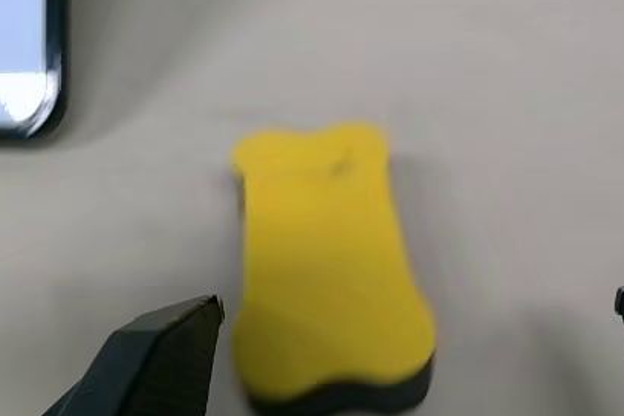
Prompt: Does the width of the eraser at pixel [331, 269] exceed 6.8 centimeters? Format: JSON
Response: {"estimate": false}

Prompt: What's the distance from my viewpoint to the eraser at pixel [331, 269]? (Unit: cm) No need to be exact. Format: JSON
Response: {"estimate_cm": 11}

